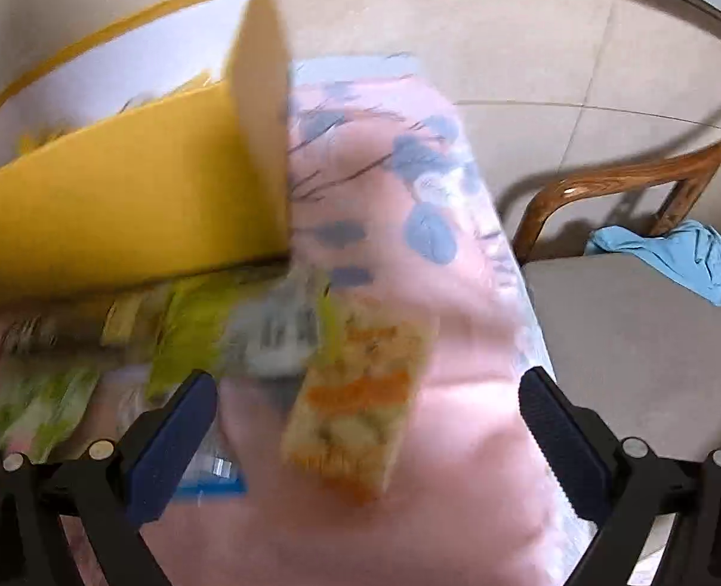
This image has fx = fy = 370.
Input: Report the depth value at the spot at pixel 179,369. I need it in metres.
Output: About 0.15 metres
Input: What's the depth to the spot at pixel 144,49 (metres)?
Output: About 0.24 metres
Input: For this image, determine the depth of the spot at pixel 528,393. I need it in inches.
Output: About 4 inches
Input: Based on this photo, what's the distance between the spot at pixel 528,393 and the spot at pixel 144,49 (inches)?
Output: About 15 inches
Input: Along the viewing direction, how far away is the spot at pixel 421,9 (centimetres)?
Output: About 30 centimetres
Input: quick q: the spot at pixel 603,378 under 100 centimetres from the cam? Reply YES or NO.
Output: YES
